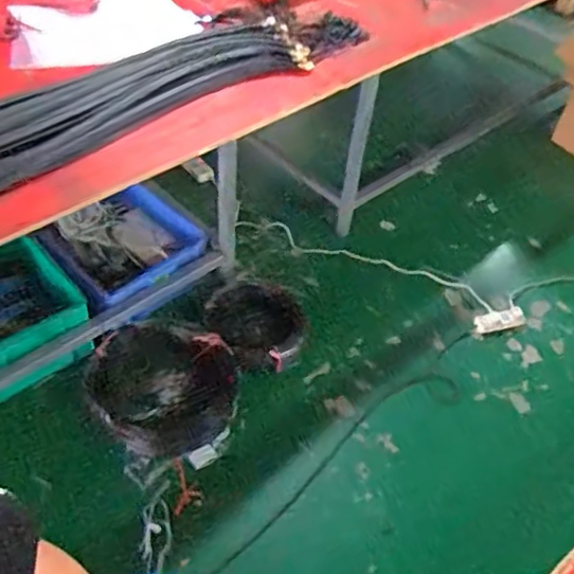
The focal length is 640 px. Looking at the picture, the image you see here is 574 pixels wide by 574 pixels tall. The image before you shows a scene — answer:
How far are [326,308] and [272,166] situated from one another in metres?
0.692

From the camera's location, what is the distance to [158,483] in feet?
5.490

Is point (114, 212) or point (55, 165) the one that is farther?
point (114, 212)

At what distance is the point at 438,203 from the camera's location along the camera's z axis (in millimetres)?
2441

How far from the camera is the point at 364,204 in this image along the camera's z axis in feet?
7.976

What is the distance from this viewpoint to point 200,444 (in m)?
1.749

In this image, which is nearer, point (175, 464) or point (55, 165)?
point (55, 165)

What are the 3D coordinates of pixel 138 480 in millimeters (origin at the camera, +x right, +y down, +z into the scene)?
(-388, 505, 1665)

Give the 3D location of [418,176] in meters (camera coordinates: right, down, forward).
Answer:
(0.503, -0.423, 2.419)

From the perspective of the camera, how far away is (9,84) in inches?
72.11

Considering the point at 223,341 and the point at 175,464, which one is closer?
the point at 175,464

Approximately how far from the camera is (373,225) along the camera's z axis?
243.4 centimetres

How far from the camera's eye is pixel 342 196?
2407 millimetres

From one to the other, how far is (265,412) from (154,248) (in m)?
0.689

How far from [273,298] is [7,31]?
1.108 metres

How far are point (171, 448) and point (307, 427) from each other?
384 mm

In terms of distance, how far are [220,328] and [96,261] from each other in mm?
501

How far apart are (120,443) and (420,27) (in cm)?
159.1

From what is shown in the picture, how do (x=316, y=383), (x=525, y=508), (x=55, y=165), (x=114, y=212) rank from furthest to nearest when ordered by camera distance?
(x=114, y=212)
(x=316, y=383)
(x=525, y=508)
(x=55, y=165)

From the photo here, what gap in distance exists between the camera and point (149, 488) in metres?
1.655

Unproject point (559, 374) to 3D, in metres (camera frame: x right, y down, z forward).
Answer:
(0.858, 0.275, 1.999)

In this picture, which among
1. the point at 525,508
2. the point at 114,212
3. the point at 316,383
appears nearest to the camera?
the point at 525,508

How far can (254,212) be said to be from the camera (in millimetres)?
2401
